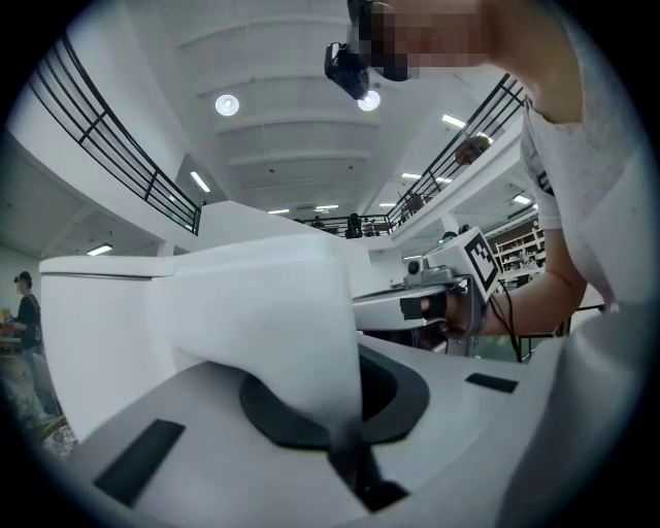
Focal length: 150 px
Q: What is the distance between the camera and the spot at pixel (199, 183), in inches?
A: 161.8
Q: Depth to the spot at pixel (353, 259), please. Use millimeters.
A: 3418
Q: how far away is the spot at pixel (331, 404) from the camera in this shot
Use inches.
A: 5.1
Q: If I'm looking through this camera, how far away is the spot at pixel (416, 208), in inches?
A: 164.4
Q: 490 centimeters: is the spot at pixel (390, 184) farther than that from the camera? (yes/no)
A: Yes
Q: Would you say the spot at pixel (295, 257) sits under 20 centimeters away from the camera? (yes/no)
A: Yes
